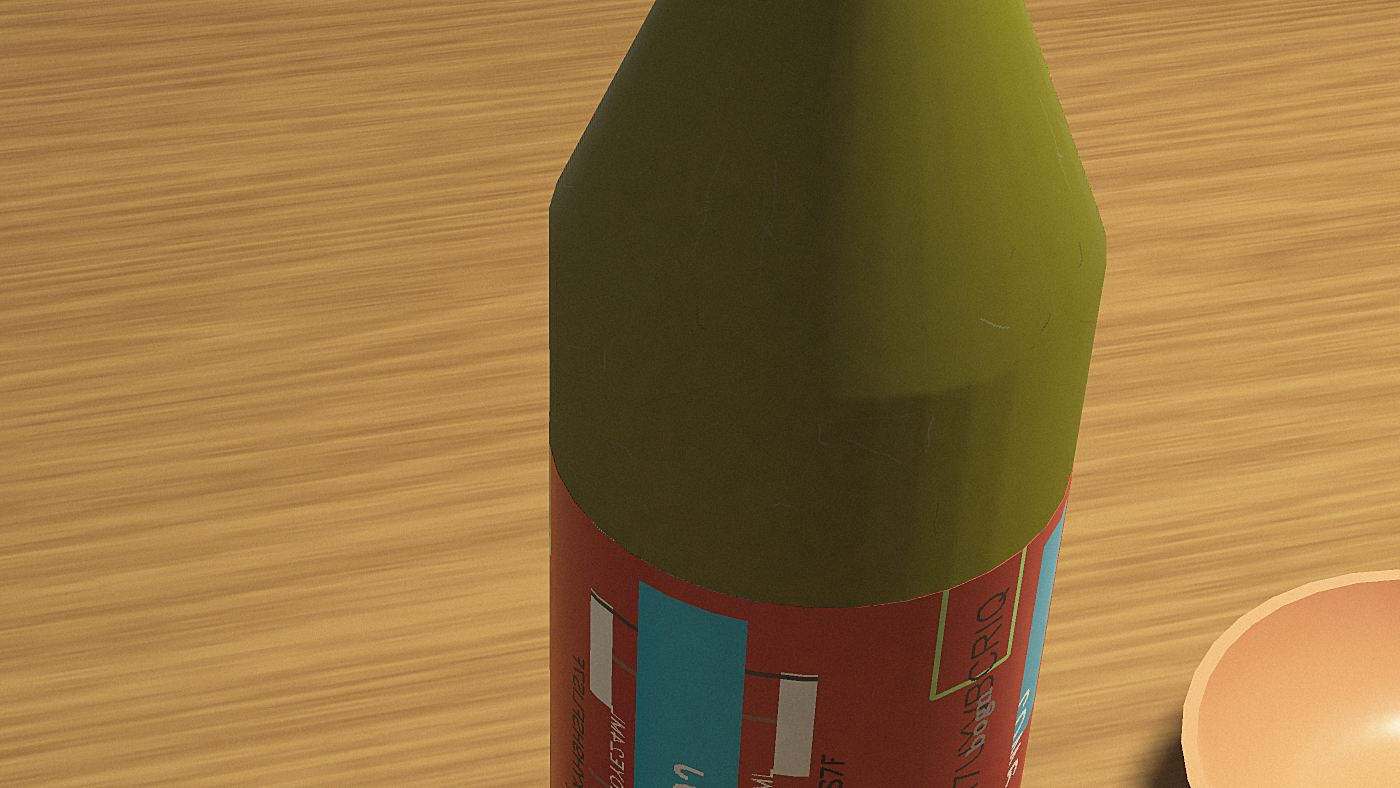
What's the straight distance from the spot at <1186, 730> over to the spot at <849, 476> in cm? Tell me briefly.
I'd say 19.2 centimeters.
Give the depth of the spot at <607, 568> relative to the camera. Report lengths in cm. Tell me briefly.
Looks like 35.3 centimeters.
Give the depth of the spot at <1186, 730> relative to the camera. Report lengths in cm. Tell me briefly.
49.3 centimeters.
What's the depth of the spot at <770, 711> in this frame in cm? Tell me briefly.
About 35.3 centimeters.
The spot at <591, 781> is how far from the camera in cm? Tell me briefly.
About 38.4 centimeters from the camera.
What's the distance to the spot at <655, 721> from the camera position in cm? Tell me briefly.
The camera is 36.3 centimeters from the spot at <655, 721>.
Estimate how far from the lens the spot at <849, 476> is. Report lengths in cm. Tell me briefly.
It's 32.6 centimeters away.
